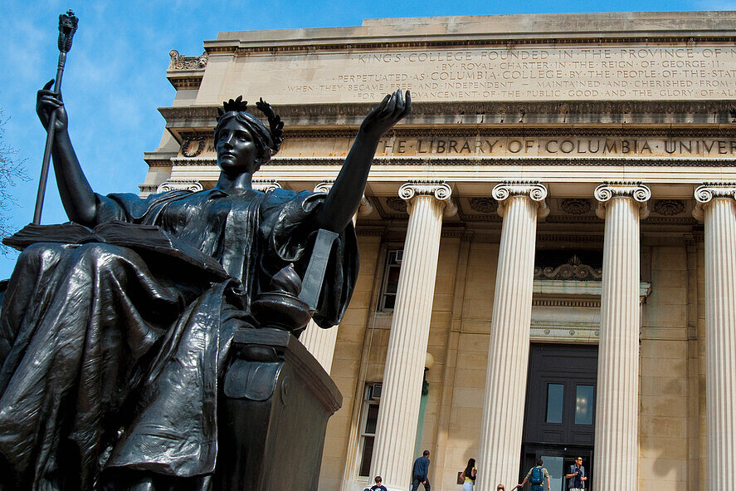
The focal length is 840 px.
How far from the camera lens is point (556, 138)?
852 inches

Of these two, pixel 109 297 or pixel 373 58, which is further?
pixel 373 58

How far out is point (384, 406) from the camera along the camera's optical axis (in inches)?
782

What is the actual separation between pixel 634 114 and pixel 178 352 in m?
19.7

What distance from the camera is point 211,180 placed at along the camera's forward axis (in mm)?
23142

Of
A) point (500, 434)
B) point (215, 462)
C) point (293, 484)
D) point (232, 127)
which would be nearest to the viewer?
point (215, 462)

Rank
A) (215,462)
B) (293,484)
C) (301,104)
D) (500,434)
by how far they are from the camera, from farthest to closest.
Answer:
(301,104)
(500,434)
(293,484)
(215,462)

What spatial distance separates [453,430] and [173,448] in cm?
2053

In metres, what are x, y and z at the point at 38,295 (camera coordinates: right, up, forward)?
(-1.25, -0.19, 3.20)

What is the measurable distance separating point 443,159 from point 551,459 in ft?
27.7

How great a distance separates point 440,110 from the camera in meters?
22.3

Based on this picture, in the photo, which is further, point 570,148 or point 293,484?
point 570,148

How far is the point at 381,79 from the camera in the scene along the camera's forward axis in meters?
24.3

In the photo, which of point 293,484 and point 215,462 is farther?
point 293,484

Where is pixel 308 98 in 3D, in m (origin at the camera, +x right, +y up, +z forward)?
(-1.74, 4.29, 24.40)

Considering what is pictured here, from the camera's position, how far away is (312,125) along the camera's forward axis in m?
23.0

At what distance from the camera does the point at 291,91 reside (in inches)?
976

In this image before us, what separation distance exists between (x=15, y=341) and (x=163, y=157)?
74.3 ft

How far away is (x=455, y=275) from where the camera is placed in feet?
81.4

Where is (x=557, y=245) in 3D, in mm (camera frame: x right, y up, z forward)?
(5575, 2, 24730)

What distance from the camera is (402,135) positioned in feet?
74.5

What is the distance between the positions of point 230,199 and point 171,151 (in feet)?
71.1

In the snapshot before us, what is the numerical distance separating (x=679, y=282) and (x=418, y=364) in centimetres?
825
